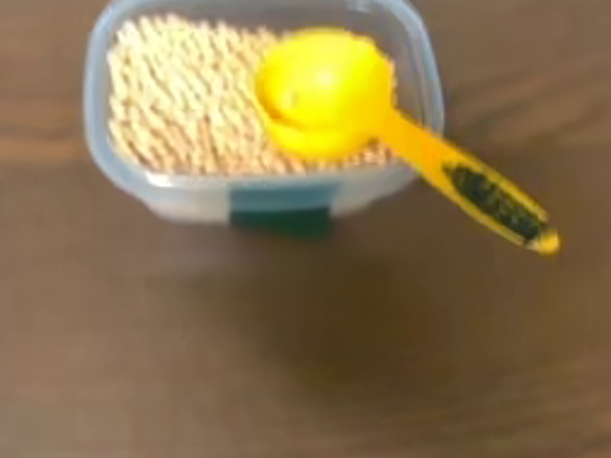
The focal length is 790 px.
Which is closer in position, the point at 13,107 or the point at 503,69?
the point at 13,107

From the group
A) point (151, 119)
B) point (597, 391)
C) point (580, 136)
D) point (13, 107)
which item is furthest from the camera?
point (580, 136)

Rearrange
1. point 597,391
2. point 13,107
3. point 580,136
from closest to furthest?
1. point 597,391
2. point 13,107
3. point 580,136

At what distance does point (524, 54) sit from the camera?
46.5cm

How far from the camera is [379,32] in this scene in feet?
1.244

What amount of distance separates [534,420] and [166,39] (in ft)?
0.807

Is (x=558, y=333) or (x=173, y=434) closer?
(x=173, y=434)

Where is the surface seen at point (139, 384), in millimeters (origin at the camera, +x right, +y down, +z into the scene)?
(-76, 69, 360)

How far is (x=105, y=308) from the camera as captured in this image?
373 mm

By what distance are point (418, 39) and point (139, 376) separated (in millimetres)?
201

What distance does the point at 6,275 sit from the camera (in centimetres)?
37.5

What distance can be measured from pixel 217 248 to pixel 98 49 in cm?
11.3

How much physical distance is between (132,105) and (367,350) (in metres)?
0.157

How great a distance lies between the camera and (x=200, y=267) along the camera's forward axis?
387mm

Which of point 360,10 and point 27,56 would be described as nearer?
point 360,10

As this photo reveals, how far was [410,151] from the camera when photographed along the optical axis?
333 millimetres

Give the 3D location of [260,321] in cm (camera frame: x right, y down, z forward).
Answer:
(-2.2, 4.3, 37.8)

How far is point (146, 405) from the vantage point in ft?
1.171

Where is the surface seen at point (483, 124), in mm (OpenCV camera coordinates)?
(98, -59, 440)

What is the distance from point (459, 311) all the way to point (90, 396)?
17.7 cm

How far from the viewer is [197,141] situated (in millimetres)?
357

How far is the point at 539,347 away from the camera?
38.6cm

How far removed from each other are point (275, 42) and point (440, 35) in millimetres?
122
